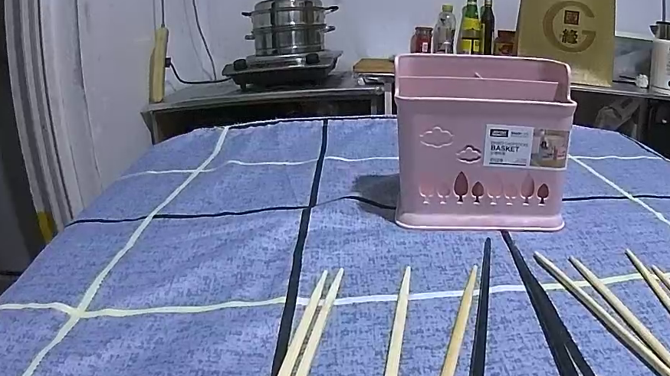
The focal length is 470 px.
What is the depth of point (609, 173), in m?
0.536
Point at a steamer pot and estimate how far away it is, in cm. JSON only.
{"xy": [290, 17], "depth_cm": 128.8}
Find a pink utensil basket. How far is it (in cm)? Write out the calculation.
Position in the image: (480, 142)
Endpoints: (397, 141), (571, 143)
Size in the image = √((571 - 397)² + (143 - 141)²) = 174 px
Real size ≈ 14.1 cm
Depth = focal length · real size / size in the image = 470 · 14.1 / 174 = 38.1 cm
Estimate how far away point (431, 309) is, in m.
0.289
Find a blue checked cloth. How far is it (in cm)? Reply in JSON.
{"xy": [162, 253], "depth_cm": 34.8}
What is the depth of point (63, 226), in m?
1.068
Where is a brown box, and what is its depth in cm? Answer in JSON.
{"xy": [566, 28], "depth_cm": 117.9}
